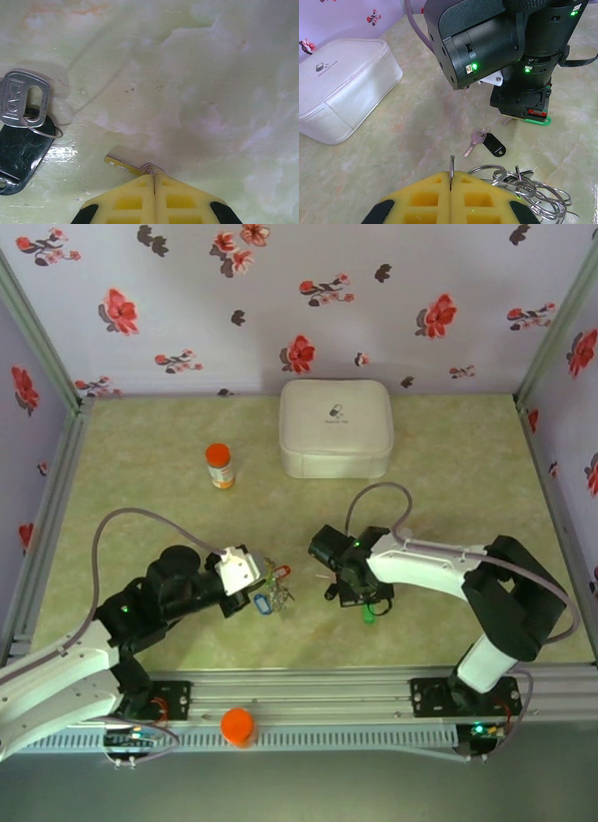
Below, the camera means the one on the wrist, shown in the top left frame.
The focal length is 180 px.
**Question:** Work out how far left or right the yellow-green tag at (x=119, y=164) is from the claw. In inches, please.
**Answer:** Compared with the fingertips, the yellow-green tag at (x=119, y=164) sits off to the side by 0.7 inches to the left.

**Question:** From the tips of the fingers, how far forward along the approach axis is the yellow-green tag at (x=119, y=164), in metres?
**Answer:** For the fingertips to be even with the yellow-green tag at (x=119, y=164), the arm must advance 0.009 metres.

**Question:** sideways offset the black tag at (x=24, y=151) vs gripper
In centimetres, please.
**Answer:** Compared with the fingertips, the black tag at (x=24, y=151) sits off to the side by 6.2 centimetres to the left.

